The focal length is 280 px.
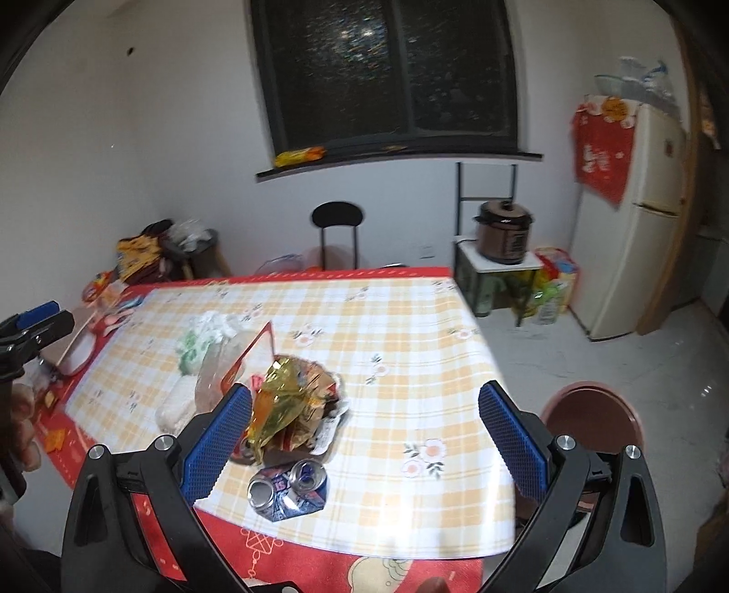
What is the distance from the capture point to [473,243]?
4.654ft

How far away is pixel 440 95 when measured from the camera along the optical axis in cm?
116.4

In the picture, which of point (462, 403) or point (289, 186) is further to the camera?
point (289, 186)

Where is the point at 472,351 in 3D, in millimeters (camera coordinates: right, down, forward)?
(189, 82, 453)

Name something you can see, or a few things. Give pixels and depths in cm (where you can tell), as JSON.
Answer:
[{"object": "crushed can", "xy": [287, 491], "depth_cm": 31.4}, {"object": "brown bin", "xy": [592, 417]}, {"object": "black stool", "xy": [338, 214], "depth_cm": 117.2}, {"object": "rice cooker", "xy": [503, 233], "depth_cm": 111.7}, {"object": "fridge", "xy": [638, 219]}]

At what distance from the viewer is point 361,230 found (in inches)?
59.82

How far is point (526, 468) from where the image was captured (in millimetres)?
66

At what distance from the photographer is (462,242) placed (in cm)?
143.9

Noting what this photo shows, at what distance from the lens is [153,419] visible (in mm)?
423

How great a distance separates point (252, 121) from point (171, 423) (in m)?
1.372

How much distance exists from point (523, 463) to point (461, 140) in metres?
1.650

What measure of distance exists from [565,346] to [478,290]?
64.5 centimetres

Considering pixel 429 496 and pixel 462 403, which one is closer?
pixel 429 496

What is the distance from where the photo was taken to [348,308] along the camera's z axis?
0.632m

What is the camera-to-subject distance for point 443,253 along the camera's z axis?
1618mm

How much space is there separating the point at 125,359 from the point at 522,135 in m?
2.043

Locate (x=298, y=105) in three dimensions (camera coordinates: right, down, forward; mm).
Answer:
(-334, -1035, 1173)

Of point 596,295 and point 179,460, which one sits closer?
point 179,460
